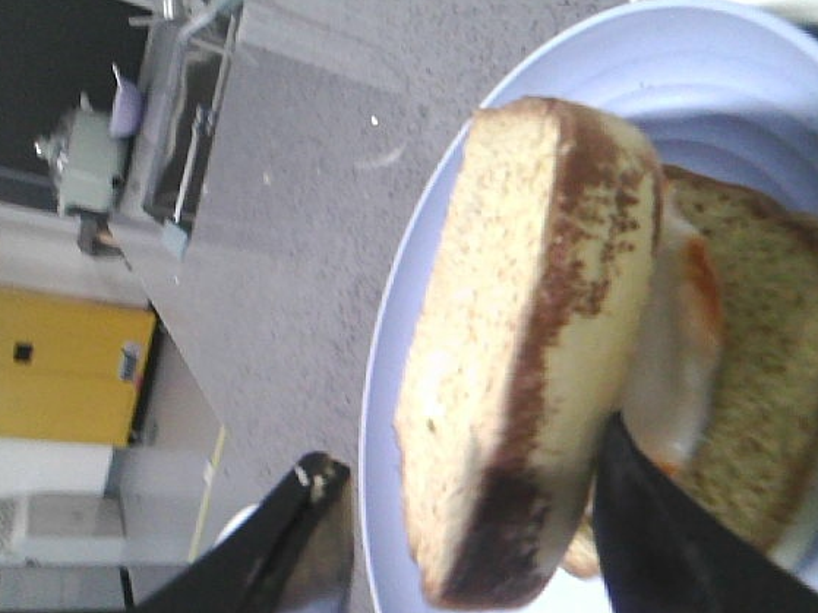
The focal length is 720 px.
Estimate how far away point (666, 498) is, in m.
0.092
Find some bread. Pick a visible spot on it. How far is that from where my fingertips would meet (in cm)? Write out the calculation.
Where the fingertips would meet: pixel (472, 502), depth ≈ 11.7 cm
Bread: pixel (524, 337), depth ≈ 10.8 cm
Forward = object depth - fingertip depth = 10.8 - 11.7 = -0.9 cm
Right of the fingertips ≈ 0.8 cm
Down from the fingertips ≈ -2.7 cm
Total distance = sqrt(forward^2 + right^2 + down^2) = sqrt((-0.9)^2 + 0.8^2 + (-2.7)^2) = 3.0 cm
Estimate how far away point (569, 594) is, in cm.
22.2
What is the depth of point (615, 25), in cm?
20.8
